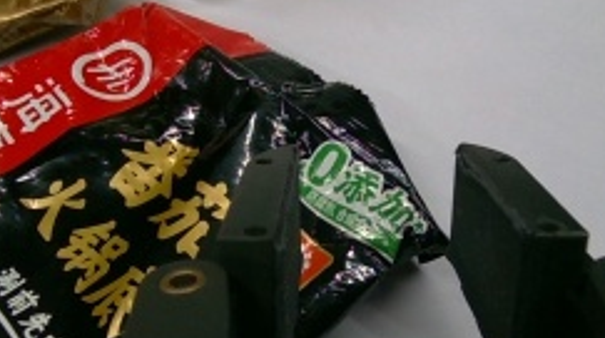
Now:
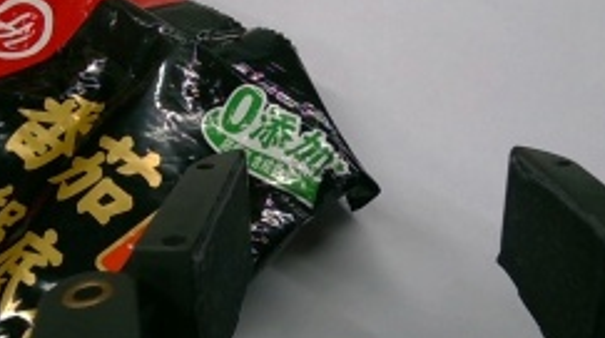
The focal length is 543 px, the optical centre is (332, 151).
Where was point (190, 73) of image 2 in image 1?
[279, 125]
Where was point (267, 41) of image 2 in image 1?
[347, 96]
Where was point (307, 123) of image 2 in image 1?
[388, 180]
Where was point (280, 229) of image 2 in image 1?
[362, 282]
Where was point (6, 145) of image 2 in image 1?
[110, 182]
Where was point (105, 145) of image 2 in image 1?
[202, 190]
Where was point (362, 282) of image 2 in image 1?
[428, 334]
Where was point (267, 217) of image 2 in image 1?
[351, 269]
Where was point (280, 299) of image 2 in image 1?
out of view
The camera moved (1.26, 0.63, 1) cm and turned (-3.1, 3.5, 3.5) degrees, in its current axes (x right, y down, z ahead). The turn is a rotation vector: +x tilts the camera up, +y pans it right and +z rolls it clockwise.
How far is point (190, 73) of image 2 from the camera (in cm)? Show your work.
Match in image 1: (279, 125)
Lens distortion: small
Without the rotation = (279, 125) rotated by (3.1, -3.5, -3.5) degrees = (243, 99)
Disparity in x = 243 - 190 = 53 px
Pixels from centre = 243 - 332 = -89 px
Depth = (focal length * move right - pixels from centre * move ahead) / disparity = (543 * 1.26 - (-89) * 1) / 53 = (684.18 - (-89)) / 53 = 773.18 / 53 = 14.6 cm
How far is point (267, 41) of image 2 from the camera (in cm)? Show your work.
Match in image 1: (347, 96)
Lens distortion: small
Without the rotation = (347, 96) rotated by (3.1, -3.5, -3.5) degrees = (310, 66)
Disparity in x = 310 - 267 = 43 px
Pixels from centre = 310 - 332 = -22 px
Depth = (focal length * move right - pixels from centre * move ahead) / disparity = (543 * 1.26 - (-22) * 1) / 43 = (684.18 - (-22)) / 43 = 706.18 / 43 = 16.4 cm
